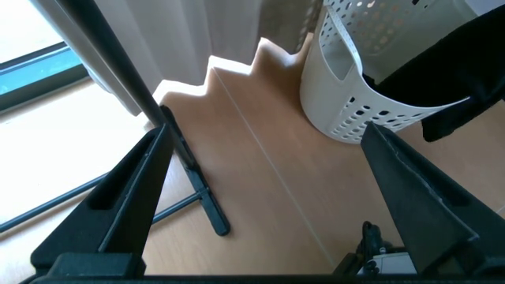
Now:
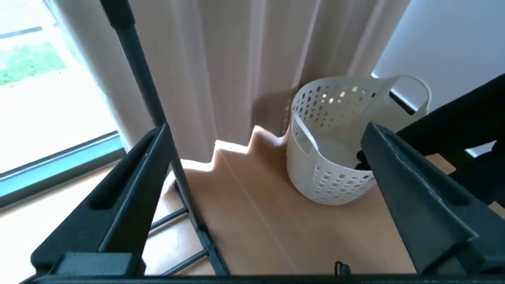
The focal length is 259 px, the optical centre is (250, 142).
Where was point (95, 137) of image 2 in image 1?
[45, 47]
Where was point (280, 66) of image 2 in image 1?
out of view
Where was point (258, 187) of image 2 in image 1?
[262, 118]
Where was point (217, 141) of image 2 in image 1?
[211, 57]
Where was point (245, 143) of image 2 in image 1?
[247, 61]
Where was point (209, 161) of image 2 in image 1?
[201, 83]
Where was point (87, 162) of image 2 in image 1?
[37, 80]
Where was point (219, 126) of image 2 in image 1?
[215, 38]
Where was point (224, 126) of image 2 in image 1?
[221, 38]
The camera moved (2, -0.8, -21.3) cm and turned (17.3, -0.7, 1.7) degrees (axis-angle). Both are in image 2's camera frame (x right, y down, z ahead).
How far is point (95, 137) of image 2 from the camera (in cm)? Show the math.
Same point in image 1: (45, 47)
Lens distortion: small
With the camera's turn undone = (45, 47) rotated by (-17.3, 0.7, -1.7) degrees = (60, 135)
Shift in x = 60 - 95 = -35 px
Pixels from centre = 60 - 250 = -190 px
Depth = (focal length * move right - pixels from centre * move ahead) / shift = (259 * 2 - (-190) * (-21.3)) / (-35) = (518 - 4047) / (-35) = -3529 / (-35) = 100.8 cm
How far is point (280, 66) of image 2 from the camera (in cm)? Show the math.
Same point in image 1: out of view, so can't triangulate
Depth ≈ 86.6 cm
